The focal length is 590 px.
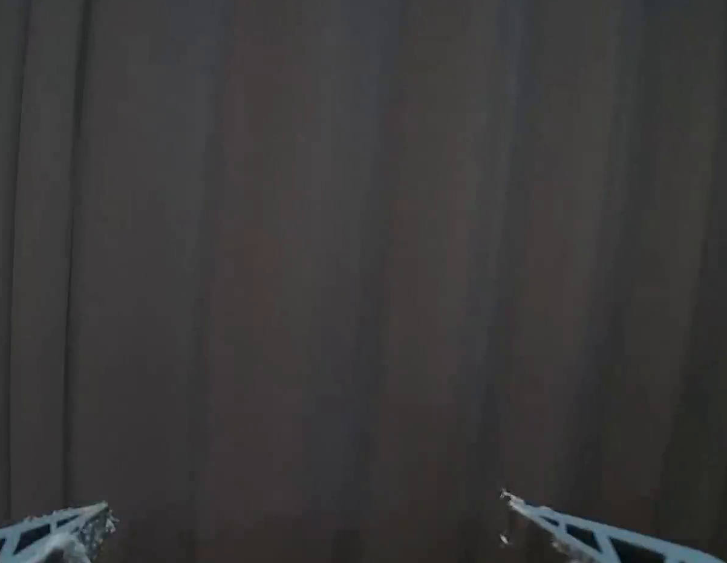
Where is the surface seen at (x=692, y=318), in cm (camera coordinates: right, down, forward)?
(59.3, 6.0, 105.0)

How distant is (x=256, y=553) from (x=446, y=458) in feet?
1.140

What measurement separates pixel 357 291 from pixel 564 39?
1.701ft

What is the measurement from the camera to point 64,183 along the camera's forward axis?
29.77 inches

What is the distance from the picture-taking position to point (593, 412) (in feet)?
3.366

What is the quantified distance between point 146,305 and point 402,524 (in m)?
0.548

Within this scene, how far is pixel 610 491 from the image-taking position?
1049 millimetres

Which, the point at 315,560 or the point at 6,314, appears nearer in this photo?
the point at 6,314

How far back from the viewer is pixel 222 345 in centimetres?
84.2

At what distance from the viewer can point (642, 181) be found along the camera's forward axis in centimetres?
100.9

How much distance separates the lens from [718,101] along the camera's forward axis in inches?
40.63

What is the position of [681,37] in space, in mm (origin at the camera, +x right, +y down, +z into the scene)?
(549, -425, 1009)

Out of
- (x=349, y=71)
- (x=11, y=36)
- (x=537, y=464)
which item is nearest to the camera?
(x=11, y=36)

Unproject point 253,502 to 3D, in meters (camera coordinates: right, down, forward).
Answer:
(-0.168, 0.341, 0.875)

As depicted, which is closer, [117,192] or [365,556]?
[117,192]

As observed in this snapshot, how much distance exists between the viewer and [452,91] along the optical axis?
912 millimetres

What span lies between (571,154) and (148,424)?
0.778 meters

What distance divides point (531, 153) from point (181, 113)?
53.5 centimetres

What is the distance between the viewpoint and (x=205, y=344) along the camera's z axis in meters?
0.835

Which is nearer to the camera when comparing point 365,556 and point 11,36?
point 11,36

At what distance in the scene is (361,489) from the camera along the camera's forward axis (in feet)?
3.034

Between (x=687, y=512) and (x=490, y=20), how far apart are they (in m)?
0.979

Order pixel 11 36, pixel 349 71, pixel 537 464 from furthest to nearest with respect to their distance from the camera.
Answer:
pixel 537 464 > pixel 349 71 > pixel 11 36
